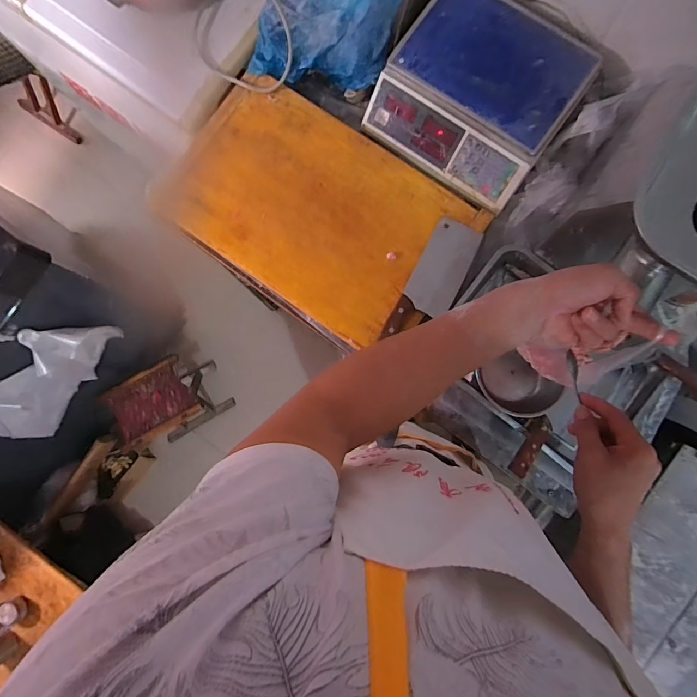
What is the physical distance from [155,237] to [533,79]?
4.432 ft

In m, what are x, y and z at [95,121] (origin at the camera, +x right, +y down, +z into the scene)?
(-1.139, -1.021, 1.863)

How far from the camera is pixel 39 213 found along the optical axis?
168.7 centimetres

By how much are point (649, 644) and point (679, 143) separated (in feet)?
2.540

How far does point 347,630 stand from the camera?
0.568 feet

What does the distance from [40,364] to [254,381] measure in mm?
793

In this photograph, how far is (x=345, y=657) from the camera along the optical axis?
0.164 metres

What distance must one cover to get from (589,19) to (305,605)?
1019 millimetres

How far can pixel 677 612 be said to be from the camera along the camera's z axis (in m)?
0.653

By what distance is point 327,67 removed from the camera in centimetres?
80.6

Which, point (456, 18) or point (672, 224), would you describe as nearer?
point (672, 224)

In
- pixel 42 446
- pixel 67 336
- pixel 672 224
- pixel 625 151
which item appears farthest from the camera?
pixel 42 446

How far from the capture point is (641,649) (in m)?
0.647

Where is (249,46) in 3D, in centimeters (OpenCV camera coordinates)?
(-20.6, -63.2, 86.1)

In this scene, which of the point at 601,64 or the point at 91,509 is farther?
the point at 91,509

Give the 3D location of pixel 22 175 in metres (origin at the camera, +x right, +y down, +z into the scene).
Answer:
(-1.599, -0.848, 2.034)

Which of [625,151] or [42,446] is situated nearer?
[625,151]

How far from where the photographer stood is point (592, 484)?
0.423 m

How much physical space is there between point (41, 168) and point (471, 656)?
260.8cm

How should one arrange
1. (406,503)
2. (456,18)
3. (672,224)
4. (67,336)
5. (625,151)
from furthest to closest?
(67,336) → (456,18) → (625,151) → (672,224) → (406,503)

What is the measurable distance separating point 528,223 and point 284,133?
1.731 ft

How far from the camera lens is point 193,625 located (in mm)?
154

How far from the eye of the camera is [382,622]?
18.7cm
